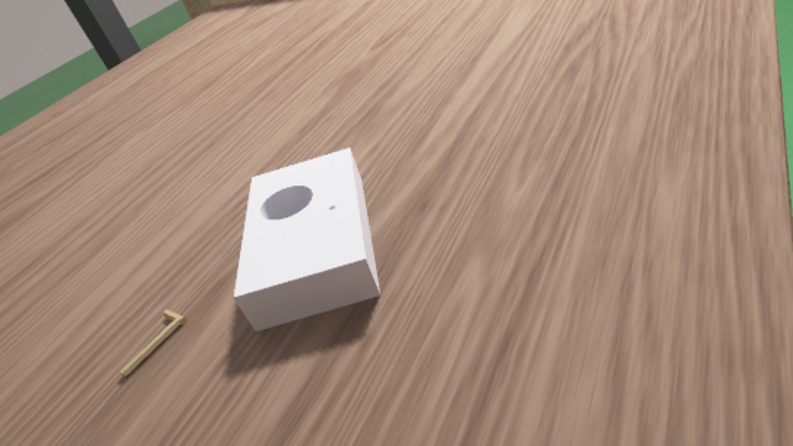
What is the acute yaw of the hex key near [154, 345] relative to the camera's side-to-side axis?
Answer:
about 57 degrees
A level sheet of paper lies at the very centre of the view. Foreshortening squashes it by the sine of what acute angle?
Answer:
about 37 degrees
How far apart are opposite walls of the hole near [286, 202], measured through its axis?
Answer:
about 0.049 metres
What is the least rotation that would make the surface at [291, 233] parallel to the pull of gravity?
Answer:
about 90 degrees
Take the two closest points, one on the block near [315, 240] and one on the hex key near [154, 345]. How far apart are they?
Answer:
about 0.062 metres
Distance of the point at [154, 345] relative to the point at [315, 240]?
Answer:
about 0.154 metres
